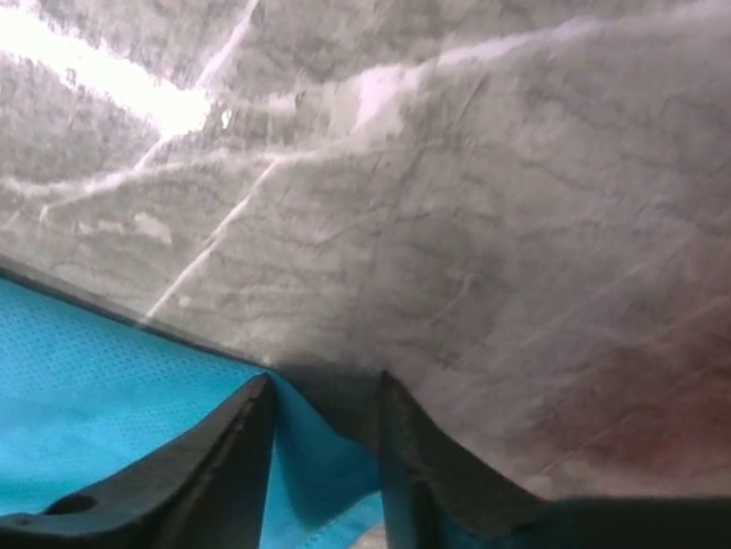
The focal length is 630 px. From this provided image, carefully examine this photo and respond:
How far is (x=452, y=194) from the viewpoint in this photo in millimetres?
124

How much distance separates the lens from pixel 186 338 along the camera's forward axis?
0.485 feet

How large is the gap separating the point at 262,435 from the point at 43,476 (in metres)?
0.09

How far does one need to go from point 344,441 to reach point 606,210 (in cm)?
8.1

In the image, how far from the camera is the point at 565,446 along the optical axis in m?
0.15

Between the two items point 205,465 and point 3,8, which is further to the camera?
point 3,8

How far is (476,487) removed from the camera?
0.264 feet

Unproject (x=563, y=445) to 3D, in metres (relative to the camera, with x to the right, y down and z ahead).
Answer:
(0.048, 0.042, 0.151)

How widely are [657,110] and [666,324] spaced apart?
46mm

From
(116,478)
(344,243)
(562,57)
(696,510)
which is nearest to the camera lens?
(696,510)

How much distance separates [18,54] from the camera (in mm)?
120

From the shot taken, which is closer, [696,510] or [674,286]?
[696,510]

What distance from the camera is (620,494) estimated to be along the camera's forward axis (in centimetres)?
15.7

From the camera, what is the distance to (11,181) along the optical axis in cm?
13.3

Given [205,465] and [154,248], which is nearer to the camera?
[205,465]

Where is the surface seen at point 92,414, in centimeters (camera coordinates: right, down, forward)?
(-7.0, 3.6, 15.6)

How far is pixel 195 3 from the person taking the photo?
11.2cm

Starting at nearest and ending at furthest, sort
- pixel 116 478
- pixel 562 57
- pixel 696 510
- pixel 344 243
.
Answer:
pixel 696 510 < pixel 116 478 < pixel 562 57 < pixel 344 243

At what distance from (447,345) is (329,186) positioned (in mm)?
45

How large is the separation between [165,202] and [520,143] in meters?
0.07

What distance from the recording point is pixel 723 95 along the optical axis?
111 millimetres

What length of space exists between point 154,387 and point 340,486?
53 millimetres

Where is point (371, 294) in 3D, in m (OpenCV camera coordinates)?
(0.001, 0.004, 0.137)
